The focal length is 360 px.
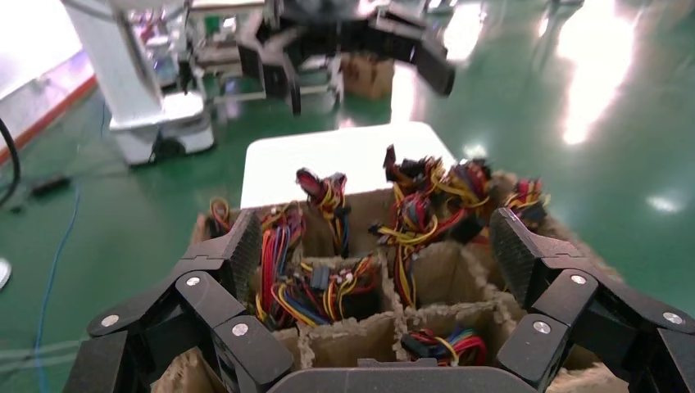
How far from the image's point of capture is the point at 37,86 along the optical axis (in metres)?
3.203

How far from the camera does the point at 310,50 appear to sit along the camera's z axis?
0.920ft

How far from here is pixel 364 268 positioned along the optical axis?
367 mm

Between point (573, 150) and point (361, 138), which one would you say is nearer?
point (361, 138)

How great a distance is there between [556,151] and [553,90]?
3.244 ft

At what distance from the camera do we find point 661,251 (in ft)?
5.108

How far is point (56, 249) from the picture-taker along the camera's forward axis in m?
1.830

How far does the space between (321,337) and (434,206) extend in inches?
8.56

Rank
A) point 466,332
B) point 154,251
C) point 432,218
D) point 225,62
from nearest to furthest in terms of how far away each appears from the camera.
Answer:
1. point 466,332
2. point 432,218
3. point 154,251
4. point 225,62

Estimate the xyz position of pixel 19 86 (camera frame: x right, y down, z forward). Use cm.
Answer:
(-287.7, -99.2, 308.4)

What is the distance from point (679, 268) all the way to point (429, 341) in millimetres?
1787

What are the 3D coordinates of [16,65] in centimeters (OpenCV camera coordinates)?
(-291.9, -118.6, 310.9)

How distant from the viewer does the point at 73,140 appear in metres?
2.774

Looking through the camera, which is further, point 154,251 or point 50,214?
point 50,214

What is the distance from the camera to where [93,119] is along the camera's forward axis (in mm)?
3069

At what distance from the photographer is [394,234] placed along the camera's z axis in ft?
1.151

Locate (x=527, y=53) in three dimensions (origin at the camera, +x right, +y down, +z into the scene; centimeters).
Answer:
(178.7, -147.9, 357.4)

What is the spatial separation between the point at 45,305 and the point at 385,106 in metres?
2.353

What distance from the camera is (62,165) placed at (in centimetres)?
247.0

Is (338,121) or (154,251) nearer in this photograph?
(154,251)

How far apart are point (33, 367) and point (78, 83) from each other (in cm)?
346.9

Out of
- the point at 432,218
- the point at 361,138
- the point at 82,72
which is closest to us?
the point at 432,218

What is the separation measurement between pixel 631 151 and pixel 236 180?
94.81 inches
